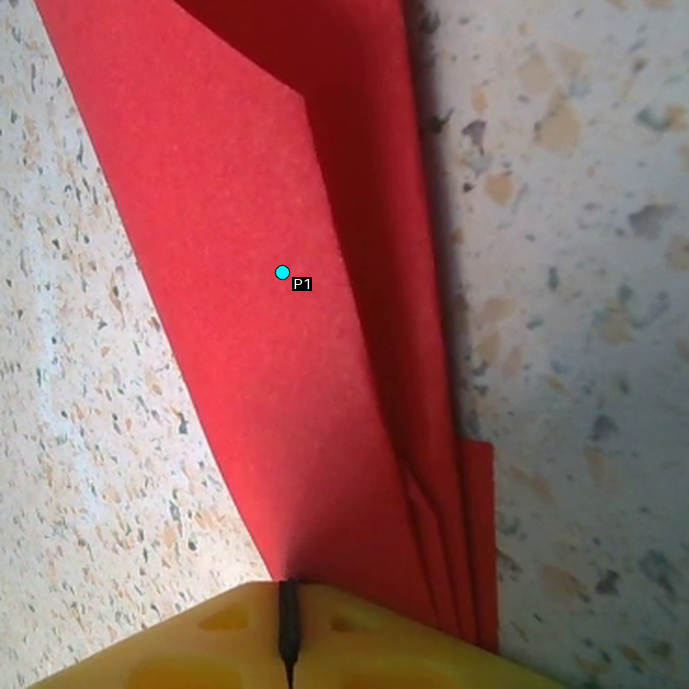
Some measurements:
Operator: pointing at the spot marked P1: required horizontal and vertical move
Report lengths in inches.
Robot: 0.1 inches to the left and 1.8 inches up.
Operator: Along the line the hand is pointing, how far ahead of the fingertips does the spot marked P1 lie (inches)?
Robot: 0.3 inches.
